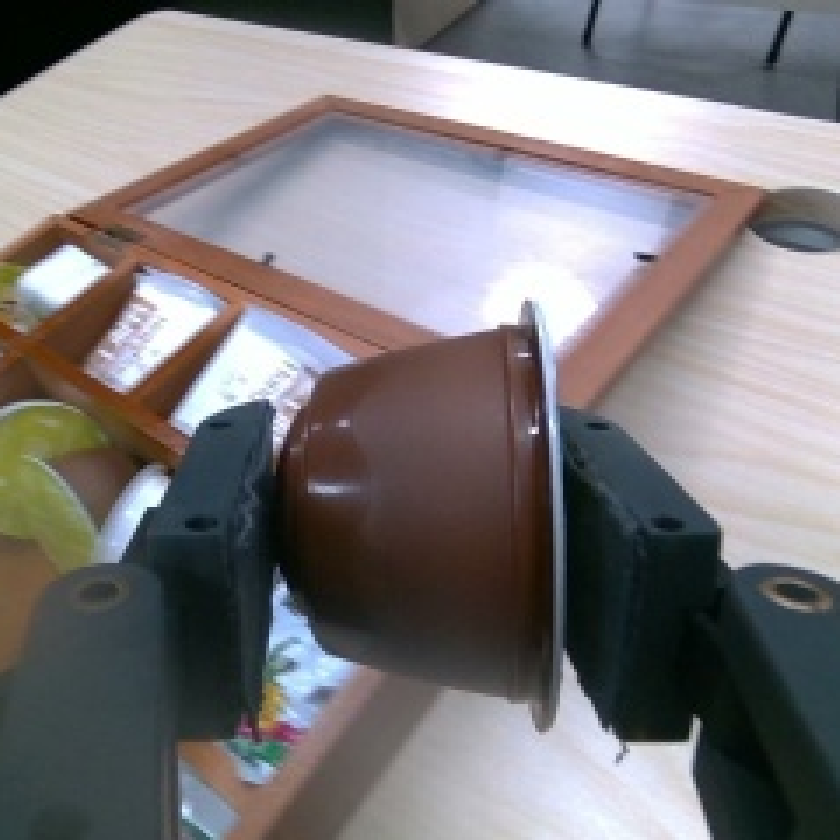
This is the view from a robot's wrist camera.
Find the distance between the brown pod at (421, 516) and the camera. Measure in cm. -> 8.4 centimeters
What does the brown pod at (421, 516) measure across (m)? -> 0.031 meters
